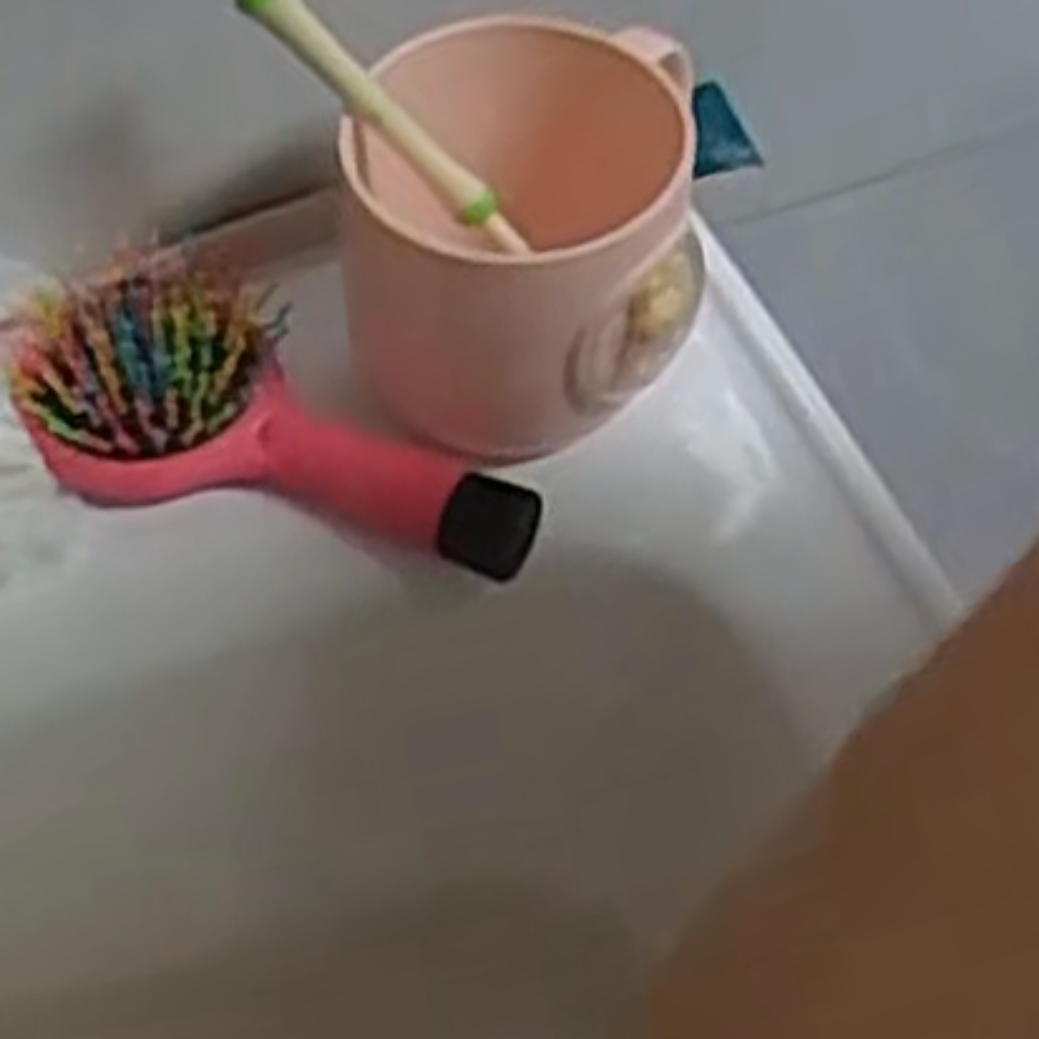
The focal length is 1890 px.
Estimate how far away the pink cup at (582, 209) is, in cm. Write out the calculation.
Opposite edges: (520, 14), (520, 463)
Actual size ≈ 11.5 cm
Size in the image = 463 - 14 = 449 px
Distance from the camera = focal length * actual size / size in the image = 1890 * 11.5 / 449 = 48.4 cm
